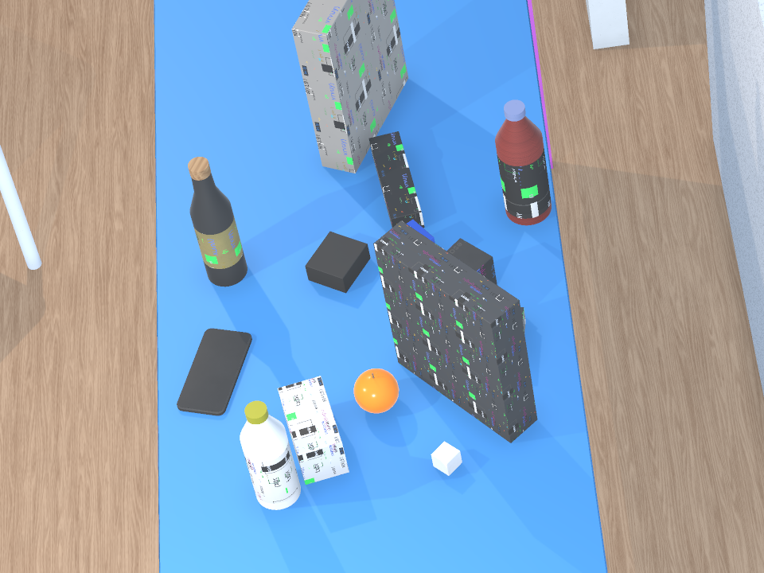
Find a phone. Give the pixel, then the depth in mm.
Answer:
(214, 372), 3863 mm

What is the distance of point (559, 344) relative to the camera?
12.536ft

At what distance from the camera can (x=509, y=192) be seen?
393.0cm

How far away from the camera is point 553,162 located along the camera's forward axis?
5.208 meters

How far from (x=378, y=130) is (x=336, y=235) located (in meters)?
0.243

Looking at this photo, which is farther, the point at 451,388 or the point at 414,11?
the point at 414,11

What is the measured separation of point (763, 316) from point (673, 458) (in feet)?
1.109

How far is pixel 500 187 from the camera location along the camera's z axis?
402.9 cm

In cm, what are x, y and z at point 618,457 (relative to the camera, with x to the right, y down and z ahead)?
(41.2, 29.7, 473.6)

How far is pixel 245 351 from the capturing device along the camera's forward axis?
152.78 inches

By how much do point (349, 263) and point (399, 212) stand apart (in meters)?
0.114

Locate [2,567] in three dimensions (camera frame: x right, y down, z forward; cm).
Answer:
(-66.4, 49.1, 476.3)

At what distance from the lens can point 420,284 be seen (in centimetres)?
361.3

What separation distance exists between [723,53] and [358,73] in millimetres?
870

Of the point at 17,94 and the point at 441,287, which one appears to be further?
the point at 17,94

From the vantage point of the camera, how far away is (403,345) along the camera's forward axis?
12.417 feet

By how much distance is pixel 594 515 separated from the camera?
3623 millimetres

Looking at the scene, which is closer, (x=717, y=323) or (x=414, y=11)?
(x=414, y=11)
